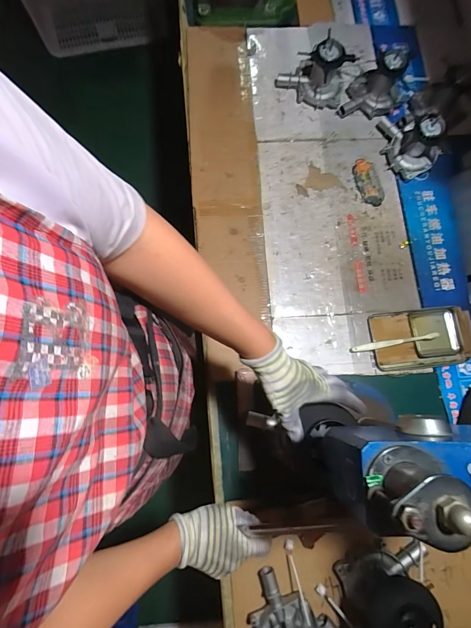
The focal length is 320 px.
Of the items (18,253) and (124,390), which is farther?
(124,390)

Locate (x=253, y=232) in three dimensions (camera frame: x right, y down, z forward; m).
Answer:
(0.040, -0.178, 0.705)

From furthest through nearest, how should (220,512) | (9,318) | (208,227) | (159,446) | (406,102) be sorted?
(406,102), (208,227), (220,512), (159,446), (9,318)

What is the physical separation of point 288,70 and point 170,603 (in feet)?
5.599

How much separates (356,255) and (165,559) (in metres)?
0.633

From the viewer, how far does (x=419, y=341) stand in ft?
2.175

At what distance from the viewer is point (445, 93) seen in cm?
71.9

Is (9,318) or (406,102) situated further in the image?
(406,102)

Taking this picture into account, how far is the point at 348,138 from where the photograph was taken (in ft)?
2.510

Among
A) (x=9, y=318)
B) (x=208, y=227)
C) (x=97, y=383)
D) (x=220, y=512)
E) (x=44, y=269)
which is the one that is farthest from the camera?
(x=208, y=227)

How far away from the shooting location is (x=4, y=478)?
5.84 inches

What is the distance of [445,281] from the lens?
701 mm

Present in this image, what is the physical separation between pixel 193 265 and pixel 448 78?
2.619 ft

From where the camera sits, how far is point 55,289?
0.582ft

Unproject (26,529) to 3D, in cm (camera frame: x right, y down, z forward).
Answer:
(-10.8, 11.2, 16.7)

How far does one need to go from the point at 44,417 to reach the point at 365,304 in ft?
2.098

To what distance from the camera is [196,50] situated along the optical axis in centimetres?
79.0

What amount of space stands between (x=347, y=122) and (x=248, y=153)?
0.852ft

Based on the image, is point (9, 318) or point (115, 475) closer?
point (9, 318)

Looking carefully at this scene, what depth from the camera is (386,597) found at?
18.59 inches

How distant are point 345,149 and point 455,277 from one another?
1.260 ft

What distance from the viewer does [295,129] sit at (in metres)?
0.769

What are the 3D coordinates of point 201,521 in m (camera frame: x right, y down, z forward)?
(-0.046, 0.284, 0.439)
